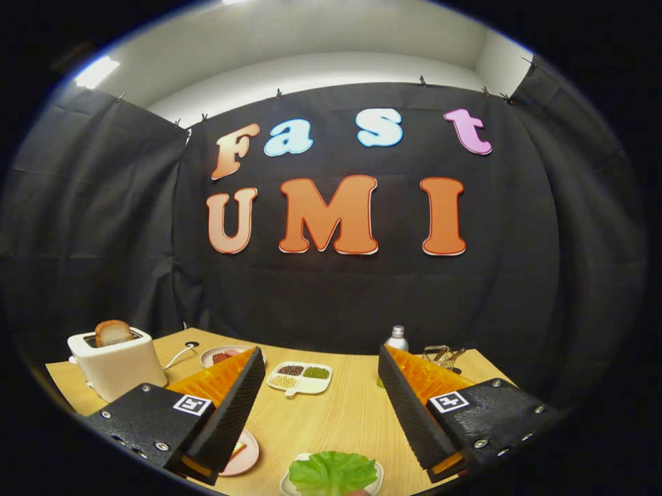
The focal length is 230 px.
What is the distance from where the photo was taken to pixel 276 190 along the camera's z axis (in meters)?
0.902

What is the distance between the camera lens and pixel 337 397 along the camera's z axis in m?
0.403

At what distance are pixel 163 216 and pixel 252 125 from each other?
759 mm

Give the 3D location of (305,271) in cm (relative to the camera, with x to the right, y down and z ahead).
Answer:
(-9.7, 10.3, 84.6)

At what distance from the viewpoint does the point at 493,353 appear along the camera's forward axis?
2.090 ft

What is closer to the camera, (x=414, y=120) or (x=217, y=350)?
(x=217, y=350)

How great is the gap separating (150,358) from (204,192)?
0.991 metres

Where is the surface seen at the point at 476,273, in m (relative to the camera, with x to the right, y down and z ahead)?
(0.524, 0.100, 0.687)

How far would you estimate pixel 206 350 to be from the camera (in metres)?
0.598

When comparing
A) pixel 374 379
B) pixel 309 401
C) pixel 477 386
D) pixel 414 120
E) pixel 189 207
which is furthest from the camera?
pixel 189 207

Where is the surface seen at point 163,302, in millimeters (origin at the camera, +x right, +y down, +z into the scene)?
(-919, 333, 964)

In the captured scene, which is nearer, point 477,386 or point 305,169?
point 477,386

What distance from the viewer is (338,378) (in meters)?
0.491

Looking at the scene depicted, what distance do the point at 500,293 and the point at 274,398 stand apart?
2.735 ft

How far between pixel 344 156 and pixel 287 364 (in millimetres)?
862

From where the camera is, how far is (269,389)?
0.425 m

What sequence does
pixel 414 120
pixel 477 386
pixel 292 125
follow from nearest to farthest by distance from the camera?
pixel 477 386 < pixel 414 120 < pixel 292 125

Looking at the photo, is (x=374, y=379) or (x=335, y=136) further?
(x=335, y=136)

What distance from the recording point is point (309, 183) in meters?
0.856

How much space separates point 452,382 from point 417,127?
98.8cm

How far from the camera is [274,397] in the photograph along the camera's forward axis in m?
0.391

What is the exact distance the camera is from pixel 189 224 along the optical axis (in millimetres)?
1050

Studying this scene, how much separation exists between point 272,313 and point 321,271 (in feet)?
0.982
